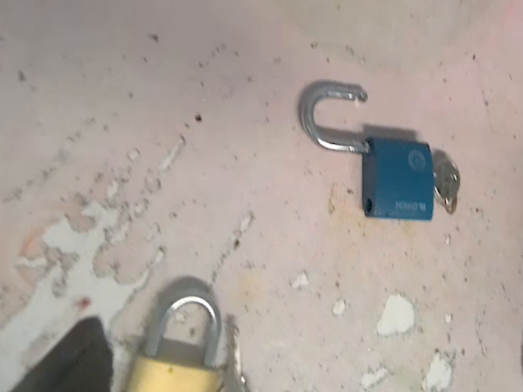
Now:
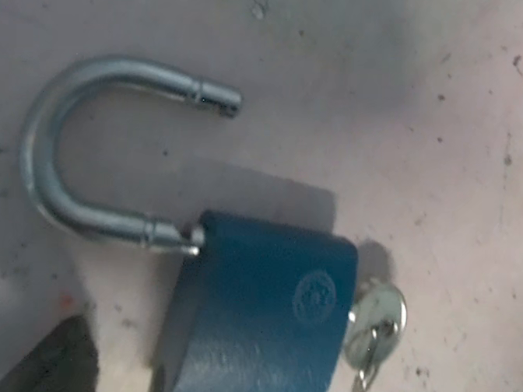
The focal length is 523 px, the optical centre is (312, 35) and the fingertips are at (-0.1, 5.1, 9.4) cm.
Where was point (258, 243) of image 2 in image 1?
[389, 141]
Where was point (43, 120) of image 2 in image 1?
[304, 111]
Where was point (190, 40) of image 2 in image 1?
[342, 77]
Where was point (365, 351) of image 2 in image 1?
[446, 188]
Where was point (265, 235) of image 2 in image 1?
[390, 139]
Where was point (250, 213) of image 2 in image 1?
[383, 137]
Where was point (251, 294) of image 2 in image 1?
[391, 161]
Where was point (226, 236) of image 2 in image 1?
[377, 139]
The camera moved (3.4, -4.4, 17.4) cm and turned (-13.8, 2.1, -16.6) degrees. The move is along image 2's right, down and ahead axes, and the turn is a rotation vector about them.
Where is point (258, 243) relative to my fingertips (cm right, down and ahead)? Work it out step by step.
In image 1: (389, 141)
Lens distortion: small
With the camera's turn undone = (389, 141) rotated by (13.8, -2.1, 16.6) degrees = (353, 29)
Parallax in y = 29 - 243 = -214 px
Pixels from centre = 29 - 35 = -6 px
Depth = (focal length · move down - pixels from centre · move ahead) / parallax = (523 · (-4.4) - (-6) · 17.4) / (-214) = (-2301.2 - (-104.4)) / (-214) = -2196.8 / (-214) = 10.3 cm
Right of the camera ≈ -1.1 cm
Down from the camera ≈ 3.8 cm
Offset = (right, down, depth) - fingertips = (-1.1, 3.8, 10.3) - (-0.1, 5.1, 9.4) = (-1.0, -1.3, 0.9) cm
Would the fingertips close on that exact spot? maybe
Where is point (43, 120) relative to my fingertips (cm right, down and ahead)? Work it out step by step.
In image 1: (304, 111)
Lens distortion: small
With the camera's turn undone = (304, 111) rotated by (13.8, -2.1, 16.6) degrees = (282, -22)
Parallax in x = 282 - 43 = 239 px
Pixels from centre = 282 - 312 = -30 px
Depth = (focal length · move right - pixels from centre · move ahead) / parallax = (523 · 3.4 - (-30) · 17.4) / 239 = (1778.2 - (-522)) / 239 = 2300.2 / 239 = 9.6 cm
Right of the camera ≈ -4.9 cm
Down from the camera ≈ 1.4 cm
Offset = (right, down, depth) - fingertips = (-4.9, 1.4, 9.6) - (-0.1, 5.1, 9.4) = (-4.8, -3.7, 0.2) cm
Would the fingertips close on that exact spot? no
